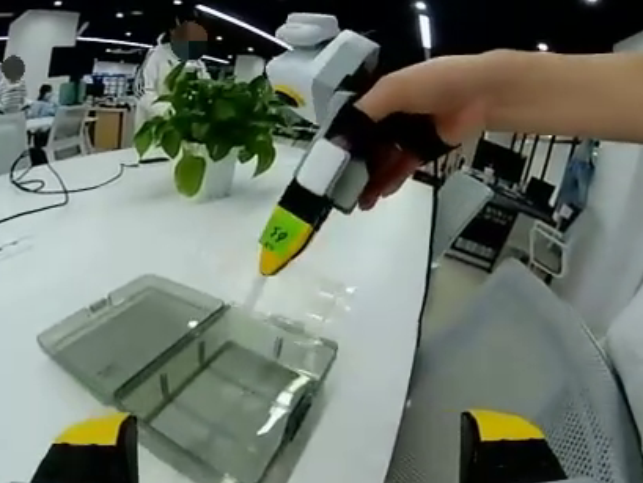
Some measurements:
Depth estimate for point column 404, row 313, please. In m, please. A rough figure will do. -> 0.46 meters
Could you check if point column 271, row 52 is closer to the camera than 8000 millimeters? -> yes
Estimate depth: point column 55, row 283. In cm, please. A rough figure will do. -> 32 centimeters
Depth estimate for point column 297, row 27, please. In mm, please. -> 206 millimeters
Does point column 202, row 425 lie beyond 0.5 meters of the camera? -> no
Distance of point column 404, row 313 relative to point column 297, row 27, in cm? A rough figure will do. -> 39 centimeters
